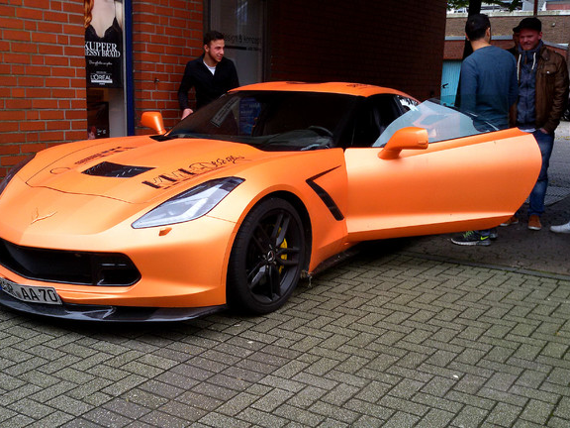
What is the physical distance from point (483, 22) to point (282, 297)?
3553 millimetres

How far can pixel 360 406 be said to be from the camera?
307 cm

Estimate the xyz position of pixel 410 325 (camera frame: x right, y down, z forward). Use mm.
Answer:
(768, 683, 4178)

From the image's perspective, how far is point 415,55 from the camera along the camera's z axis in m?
14.4

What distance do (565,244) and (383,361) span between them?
11.8 feet

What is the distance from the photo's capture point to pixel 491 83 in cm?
629

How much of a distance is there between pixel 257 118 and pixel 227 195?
1511 millimetres

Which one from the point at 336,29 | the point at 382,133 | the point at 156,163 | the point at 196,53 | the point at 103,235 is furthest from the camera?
the point at 336,29

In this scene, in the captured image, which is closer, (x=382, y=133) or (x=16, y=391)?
(x=16, y=391)

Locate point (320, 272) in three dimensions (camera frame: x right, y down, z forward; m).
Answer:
(0.27, 0.45, 5.21)

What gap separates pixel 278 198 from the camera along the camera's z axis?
167 inches

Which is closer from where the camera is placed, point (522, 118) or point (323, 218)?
point (323, 218)

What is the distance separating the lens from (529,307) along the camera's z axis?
15.2 ft

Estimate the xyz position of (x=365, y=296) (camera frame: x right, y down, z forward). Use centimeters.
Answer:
(56, 57, 473)

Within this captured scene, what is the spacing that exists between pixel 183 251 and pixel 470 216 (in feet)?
8.48

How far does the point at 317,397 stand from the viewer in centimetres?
314

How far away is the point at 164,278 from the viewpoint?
3675 millimetres

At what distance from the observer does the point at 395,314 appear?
172 inches

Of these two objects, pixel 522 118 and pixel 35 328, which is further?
pixel 522 118

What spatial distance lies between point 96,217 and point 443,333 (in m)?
2.13

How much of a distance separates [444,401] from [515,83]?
4.16m

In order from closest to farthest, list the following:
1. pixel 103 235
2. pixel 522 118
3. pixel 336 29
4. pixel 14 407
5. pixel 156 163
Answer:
1. pixel 14 407
2. pixel 103 235
3. pixel 156 163
4. pixel 522 118
5. pixel 336 29

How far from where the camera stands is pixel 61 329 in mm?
3880
